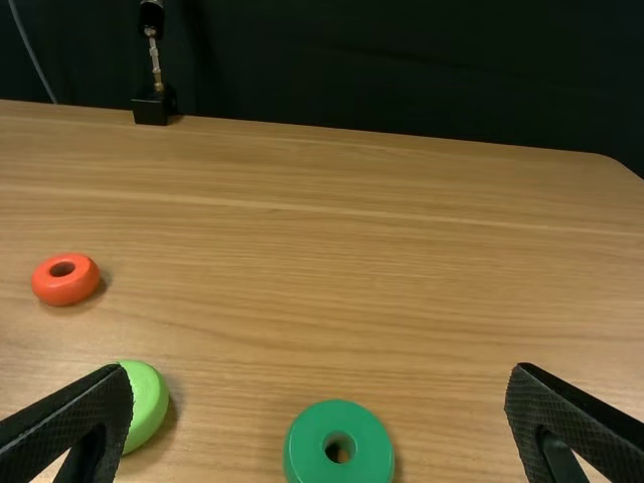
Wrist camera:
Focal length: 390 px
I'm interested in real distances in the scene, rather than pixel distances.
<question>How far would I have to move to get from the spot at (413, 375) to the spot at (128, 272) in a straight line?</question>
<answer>23.5 cm</answer>
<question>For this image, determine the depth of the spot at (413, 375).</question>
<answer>26.3 cm</answer>
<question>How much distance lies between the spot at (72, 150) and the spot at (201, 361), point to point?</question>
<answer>36.7 cm</answer>
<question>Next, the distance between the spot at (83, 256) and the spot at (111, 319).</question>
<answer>5.8 cm</answer>
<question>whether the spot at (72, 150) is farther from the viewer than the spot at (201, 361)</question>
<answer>Yes</answer>
